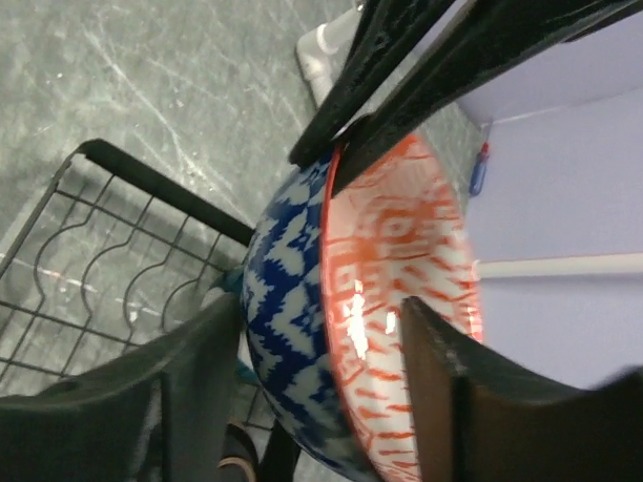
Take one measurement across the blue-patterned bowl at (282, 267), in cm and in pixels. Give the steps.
Real span ≈ 7.1 cm
Opposite edges: (280, 188), (325, 464)
Span in pixels = √((325 - 280)² + (464 - 188)²) = 280 px
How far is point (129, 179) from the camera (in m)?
0.358
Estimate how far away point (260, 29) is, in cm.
51.1
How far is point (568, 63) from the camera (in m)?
0.686
